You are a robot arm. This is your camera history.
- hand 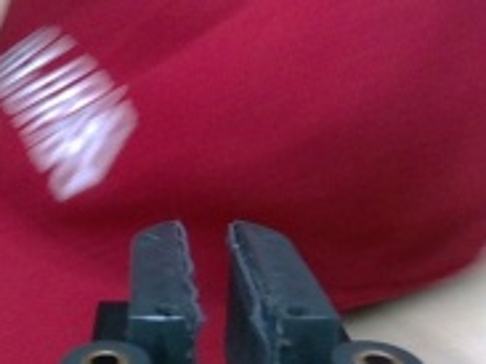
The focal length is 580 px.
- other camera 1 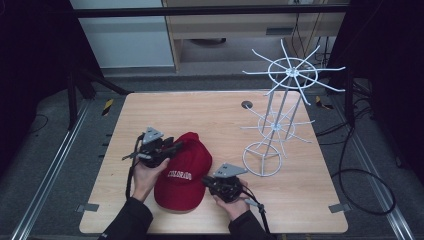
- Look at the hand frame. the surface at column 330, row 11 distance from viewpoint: 5 inches
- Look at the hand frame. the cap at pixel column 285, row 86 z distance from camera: 5 inches
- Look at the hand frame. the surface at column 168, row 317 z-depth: 3 inches
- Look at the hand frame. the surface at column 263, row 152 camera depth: 5 inches
